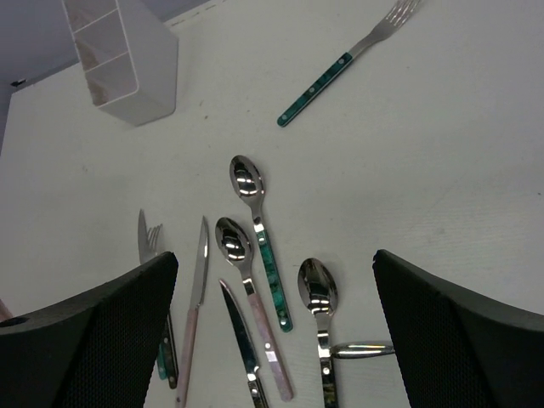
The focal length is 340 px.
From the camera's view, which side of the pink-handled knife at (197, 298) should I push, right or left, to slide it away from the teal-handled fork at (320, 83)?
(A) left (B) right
B
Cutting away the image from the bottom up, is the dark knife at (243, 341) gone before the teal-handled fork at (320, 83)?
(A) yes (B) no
A
